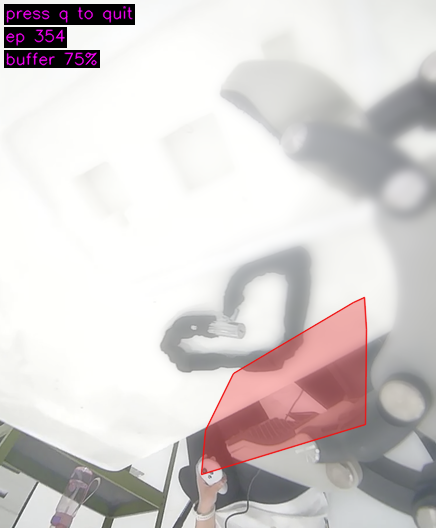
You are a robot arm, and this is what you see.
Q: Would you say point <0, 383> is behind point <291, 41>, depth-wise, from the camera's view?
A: Yes.
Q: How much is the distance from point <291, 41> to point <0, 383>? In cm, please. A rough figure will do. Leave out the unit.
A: 63
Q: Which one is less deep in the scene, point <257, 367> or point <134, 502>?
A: point <257, 367>
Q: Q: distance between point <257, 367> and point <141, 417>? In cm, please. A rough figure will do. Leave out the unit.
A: 26
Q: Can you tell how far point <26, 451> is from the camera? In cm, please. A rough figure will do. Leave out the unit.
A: 96
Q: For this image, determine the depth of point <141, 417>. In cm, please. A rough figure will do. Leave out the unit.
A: 48
